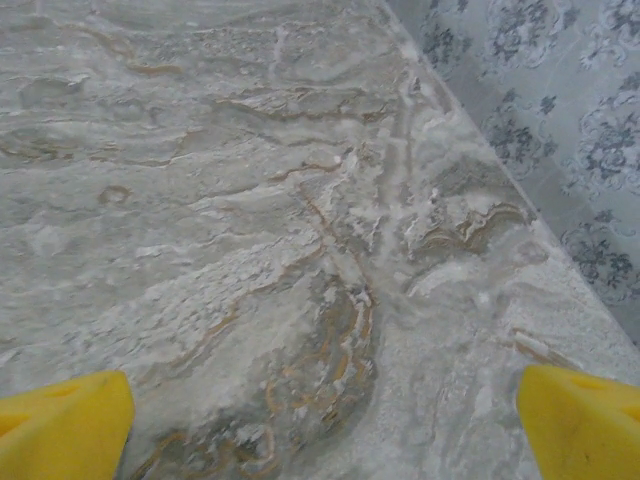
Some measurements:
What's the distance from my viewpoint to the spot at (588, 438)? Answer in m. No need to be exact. roughly 0.07 m
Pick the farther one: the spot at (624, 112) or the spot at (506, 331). the spot at (624, 112)
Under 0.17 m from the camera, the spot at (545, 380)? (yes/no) yes
